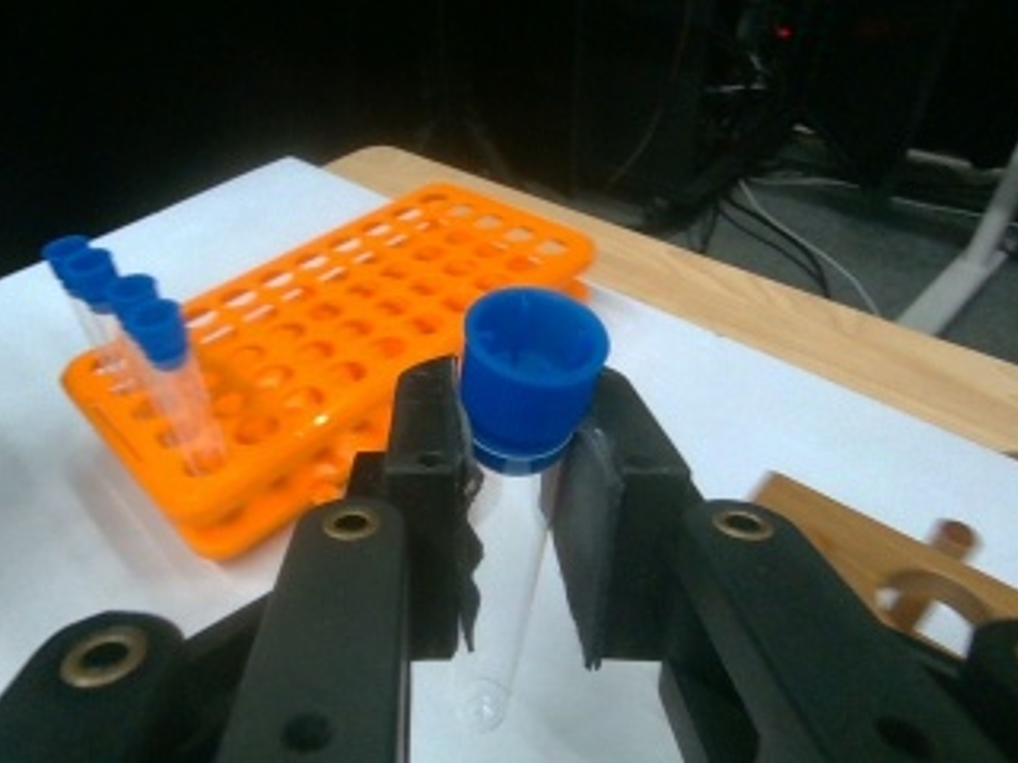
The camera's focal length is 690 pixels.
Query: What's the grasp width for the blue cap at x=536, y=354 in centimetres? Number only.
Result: 1.5
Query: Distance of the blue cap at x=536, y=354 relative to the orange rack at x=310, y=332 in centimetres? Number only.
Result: 24.2
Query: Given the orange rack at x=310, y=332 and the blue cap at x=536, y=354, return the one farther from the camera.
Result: orange rack
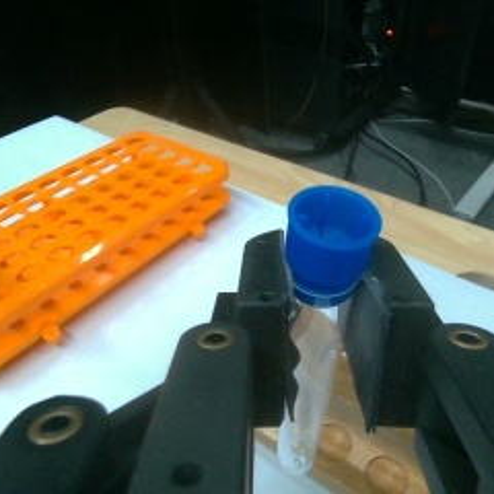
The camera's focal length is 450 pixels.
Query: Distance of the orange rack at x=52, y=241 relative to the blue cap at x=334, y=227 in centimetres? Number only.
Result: 28.0
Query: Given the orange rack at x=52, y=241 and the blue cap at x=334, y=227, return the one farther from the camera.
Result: orange rack
